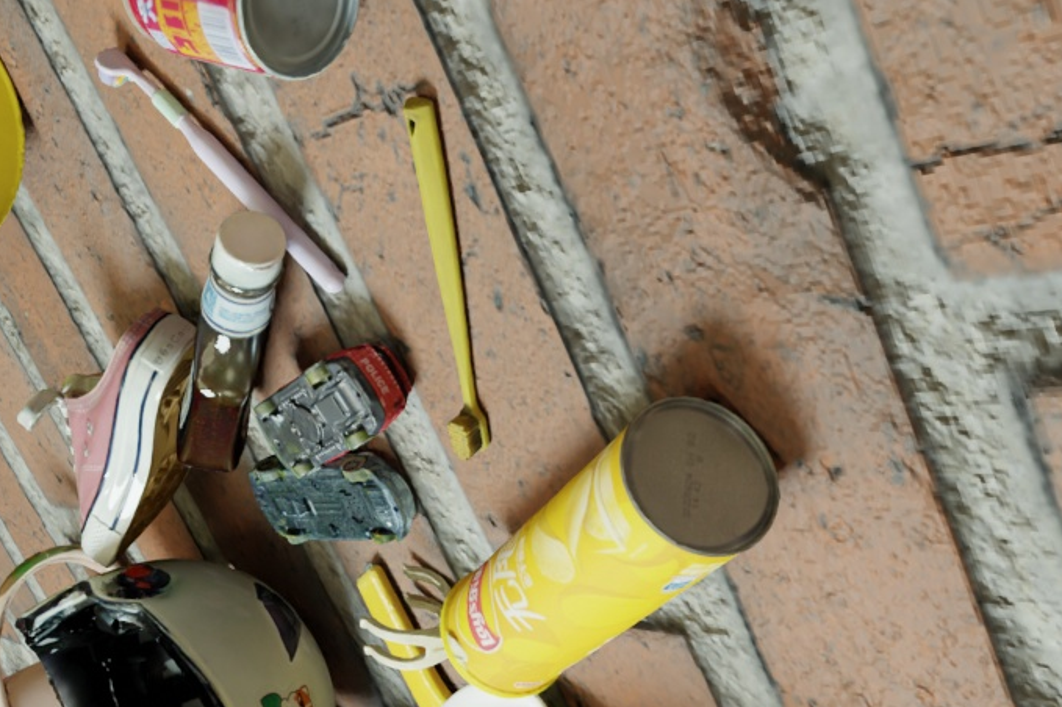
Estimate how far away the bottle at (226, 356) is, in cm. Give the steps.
Edge pixels: (257, 212), (200, 470)
Actual size across the line of sight ≈ 14.7 cm
Size in the image = √((257 − 200)² + (470 − 212)²) = 264 px
Focal length ≈ 1440 px
Distance = focal length × actual size / size in the image = 1440 × 14.7 / 264 = 80.2 cm
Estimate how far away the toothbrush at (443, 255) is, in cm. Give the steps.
Edge pixels: (420, 94), (473, 457)
Actual size across the line of sight ≈ 17.1 cm
Size in the image = √((473 − 420)² + (457 − 94)²) = 367 px
Distance = focal length × actual size / size in the image = 1440 × 17.1 / 367 = 67.1 cm
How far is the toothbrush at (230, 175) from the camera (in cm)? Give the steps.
Edge pixels: (99, 53), (343, 284)
Actual size across the line of sight ≈ 17.8 cm
Size in the image = √((343 − 99)² + (284 − 53)²) = 336 px
Distance = focal length × actual size / size in the image = 1440 × 17.8 / 336 = 76.3 cm
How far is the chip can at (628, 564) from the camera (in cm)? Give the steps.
Edge pixels: (471, 685), (750, 427)
Actual size across the line of sight ≈ 17.4 cm
Size in the image = √((750 − 471)² + (685 − 427)²) = 380 px
Distance = focal length × actual size / size in the image = 1440 × 17.4 / 380 = 65.9 cm
